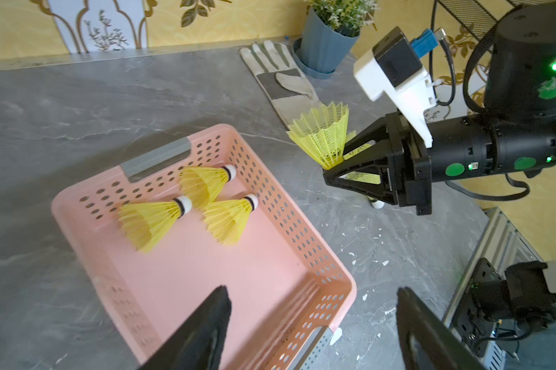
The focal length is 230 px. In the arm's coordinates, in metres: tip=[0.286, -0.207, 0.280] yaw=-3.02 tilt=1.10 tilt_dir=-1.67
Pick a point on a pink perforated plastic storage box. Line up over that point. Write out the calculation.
Pink perforated plastic storage box: pixel (287, 279)
Where the gripper would land: (225, 322)
Gap right in the picture ~ 0.081 m
Gap up in the picture ~ 0.054 m
Picture right, in the arm's axes = (cos(yaw), sin(yaw)) = (cos(-3.02), sin(-3.02)) = (-0.993, -0.121)
Picture up, in the arm's axes = (-sin(yaw), cos(yaw)) = (0.121, -0.993)
Move = gap right * picture right + gap up * picture up = 0.081 * (-0.993, -0.121) + 0.054 * (0.121, -0.993) = (-0.074, -0.063) m
New position = tip + move = (0.286, -0.207) + (-0.074, -0.063) = (0.212, -0.270) m
Length of the move = sqrt((-0.074)**2 + (-0.063)**2) = 0.097 m
Lined up to begin with (within 0.02 m)? 0.097 >= 0.02, so no
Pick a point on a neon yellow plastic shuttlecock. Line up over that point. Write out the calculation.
Neon yellow plastic shuttlecock: pixel (201, 181)
Where the gripper would land: (225, 322)
Gap right in the picture ~ -0.069 m
Gap up in the picture ~ 0.159 m
Picture right, in the arm's axes = (cos(yaw), sin(yaw)) = (cos(-3.02), sin(-3.02)) = (-0.993, -0.121)
Picture up, in the arm's axes = (-sin(yaw), cos(yaw)) = (0.121, -0.993)
Move = gap right * picture right + gap up * picture up = -0.069 * (-0.993, -0.121) + 0.159 * (0.121, -0.993) = (0.088, -0.150) m
New position = tip + move = (0.286, -0.207) + (0.088, -0.150) = (0.374, -0.357) m
Length of the move = sqrt(0.088**2 + (-0.150)**2) = 0.174 m
Lined up to begin with (within 0.02 m)? 0.174 >= 0.02, so no
